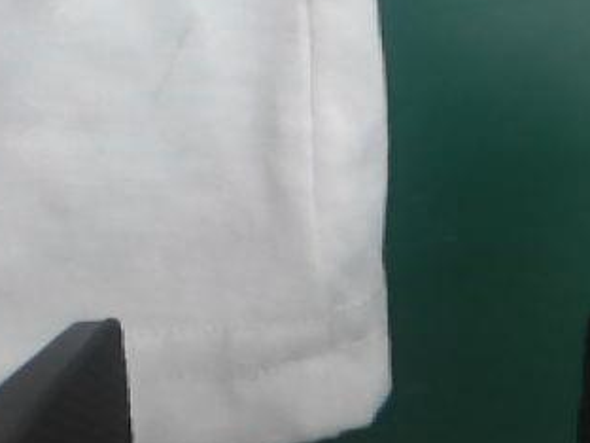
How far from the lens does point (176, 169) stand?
151 mm

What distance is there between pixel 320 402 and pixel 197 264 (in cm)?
3.2

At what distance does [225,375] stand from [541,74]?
0.07 m

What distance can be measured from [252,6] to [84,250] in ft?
0.16

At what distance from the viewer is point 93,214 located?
0.499 feet

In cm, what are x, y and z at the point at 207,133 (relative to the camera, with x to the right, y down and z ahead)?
(-1.4, -1.4, 14.9)

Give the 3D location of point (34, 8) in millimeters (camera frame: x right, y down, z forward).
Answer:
(-39, -32, 141)

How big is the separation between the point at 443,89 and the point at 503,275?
33mm

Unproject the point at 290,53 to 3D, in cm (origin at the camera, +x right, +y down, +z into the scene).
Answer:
(-0.1, -2.6, 14.4)

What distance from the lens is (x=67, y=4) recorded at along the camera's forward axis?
14.1cm

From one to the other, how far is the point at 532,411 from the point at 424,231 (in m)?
0.04

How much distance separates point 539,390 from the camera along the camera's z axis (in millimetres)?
162

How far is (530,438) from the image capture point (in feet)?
0.54

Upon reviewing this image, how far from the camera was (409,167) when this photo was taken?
150 millimetres

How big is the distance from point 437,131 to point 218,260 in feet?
0.14

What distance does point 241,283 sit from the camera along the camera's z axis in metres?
0.16

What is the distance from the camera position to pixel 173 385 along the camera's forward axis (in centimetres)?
16.3

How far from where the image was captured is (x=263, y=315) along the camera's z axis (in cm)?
15.8
